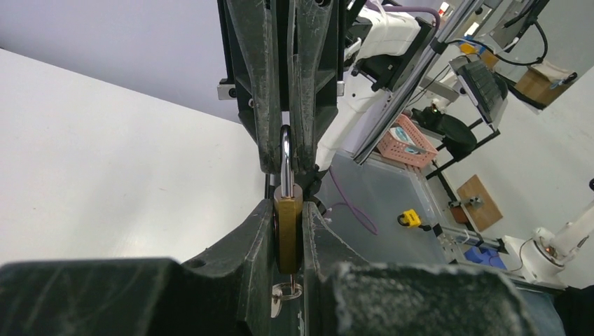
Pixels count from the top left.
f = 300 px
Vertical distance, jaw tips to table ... 392 mm
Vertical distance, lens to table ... 495 mm
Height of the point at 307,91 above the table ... 443 mm
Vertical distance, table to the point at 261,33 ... 451 mm
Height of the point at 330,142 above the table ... 214 mm
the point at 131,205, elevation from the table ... 0 mm
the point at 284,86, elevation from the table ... 438 mm
